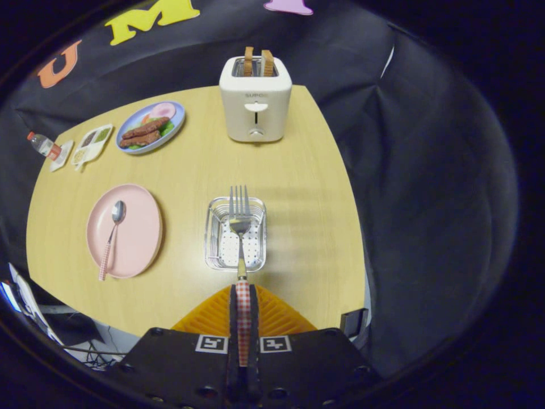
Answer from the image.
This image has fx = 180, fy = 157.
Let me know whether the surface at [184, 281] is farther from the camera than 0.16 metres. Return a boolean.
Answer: true
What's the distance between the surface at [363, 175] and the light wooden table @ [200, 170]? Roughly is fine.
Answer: 0.80 metres
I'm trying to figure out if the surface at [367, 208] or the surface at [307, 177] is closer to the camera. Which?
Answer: the surface at [307, 177]
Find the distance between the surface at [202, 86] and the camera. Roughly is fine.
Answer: 0.52 metres
